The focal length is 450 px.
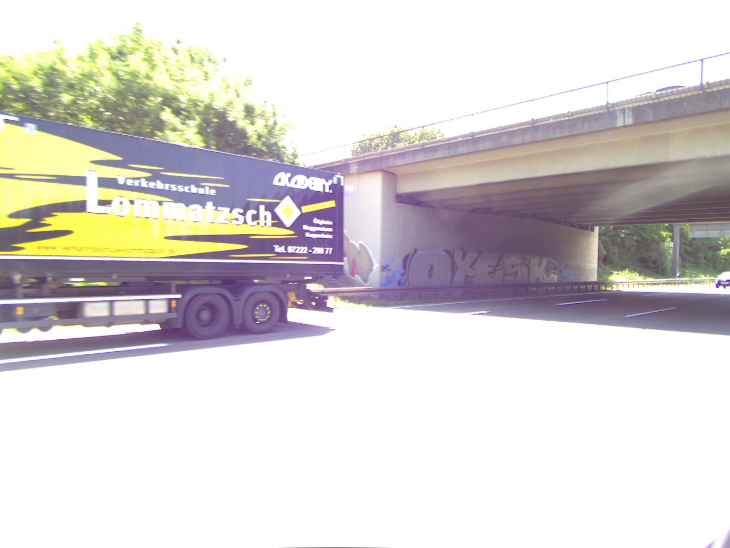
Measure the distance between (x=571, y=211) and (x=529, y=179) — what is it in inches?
577

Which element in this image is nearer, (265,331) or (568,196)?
(265,331)

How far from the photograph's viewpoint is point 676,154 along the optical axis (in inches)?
604

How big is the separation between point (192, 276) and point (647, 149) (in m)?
15.2

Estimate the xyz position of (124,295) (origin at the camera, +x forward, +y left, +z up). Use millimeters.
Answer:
(8306, 4560, -394)

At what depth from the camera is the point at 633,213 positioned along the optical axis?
33.7 m

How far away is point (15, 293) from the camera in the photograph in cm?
743

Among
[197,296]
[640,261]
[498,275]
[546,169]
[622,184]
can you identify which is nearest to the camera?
[197,296]

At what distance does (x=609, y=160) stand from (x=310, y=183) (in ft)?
37.7

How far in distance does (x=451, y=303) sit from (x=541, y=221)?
55.9 ft

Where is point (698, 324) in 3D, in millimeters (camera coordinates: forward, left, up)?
(12910, -9005, -1304)

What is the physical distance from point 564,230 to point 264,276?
102 ft

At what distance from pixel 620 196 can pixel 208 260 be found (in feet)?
81.5

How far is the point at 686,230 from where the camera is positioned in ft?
223

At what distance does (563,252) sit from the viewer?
36.4 m

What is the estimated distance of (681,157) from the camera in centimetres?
1531

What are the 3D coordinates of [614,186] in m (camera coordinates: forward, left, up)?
(21.63, -11.44, 3.88)

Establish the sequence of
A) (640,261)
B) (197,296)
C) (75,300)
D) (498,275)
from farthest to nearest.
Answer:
(640,261), (498,275), (197,296), (75,300)

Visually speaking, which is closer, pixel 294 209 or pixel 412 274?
pixel 294 209

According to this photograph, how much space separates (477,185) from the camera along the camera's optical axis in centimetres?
2314

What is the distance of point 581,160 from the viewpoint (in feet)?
56.6

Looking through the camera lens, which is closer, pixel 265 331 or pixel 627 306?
pixel 265 331

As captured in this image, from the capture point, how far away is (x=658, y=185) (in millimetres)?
22847
